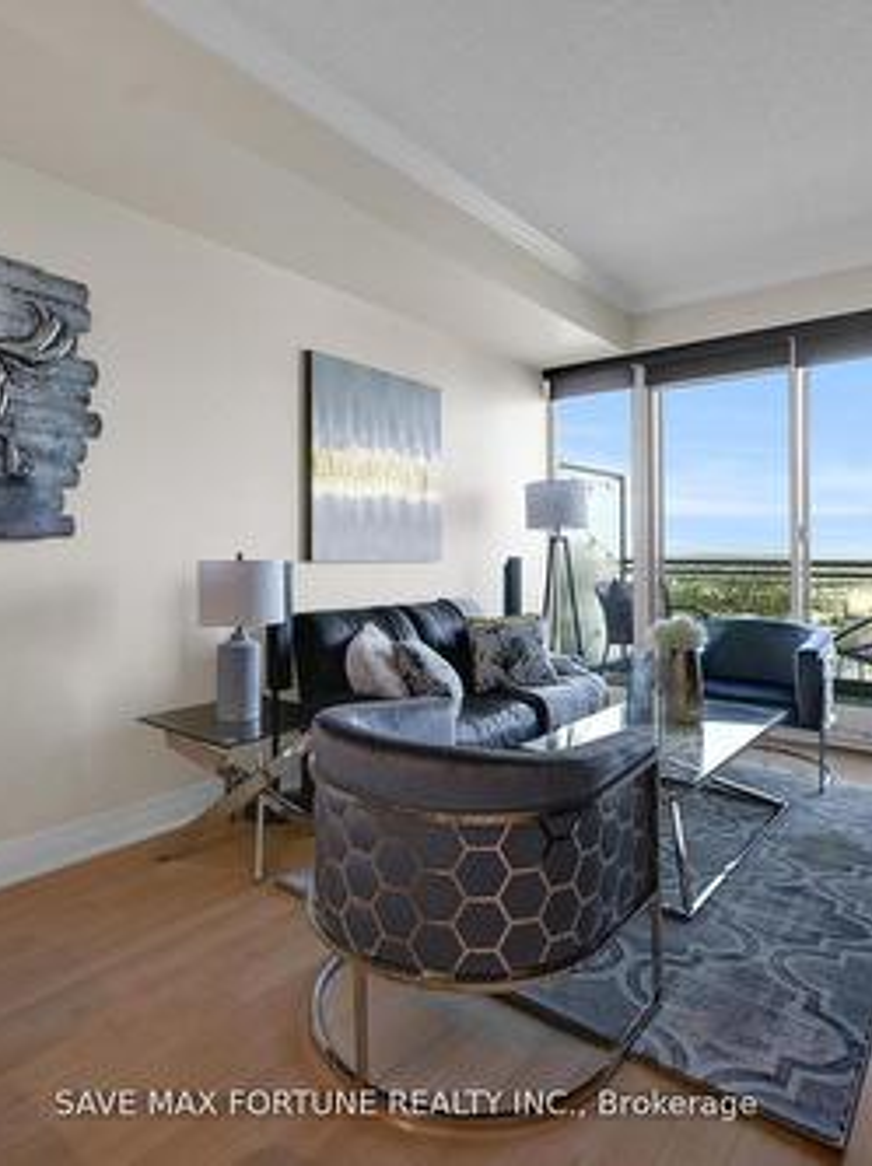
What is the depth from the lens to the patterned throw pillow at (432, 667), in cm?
320.1
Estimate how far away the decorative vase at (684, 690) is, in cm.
301.4
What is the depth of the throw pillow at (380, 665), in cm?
320.3
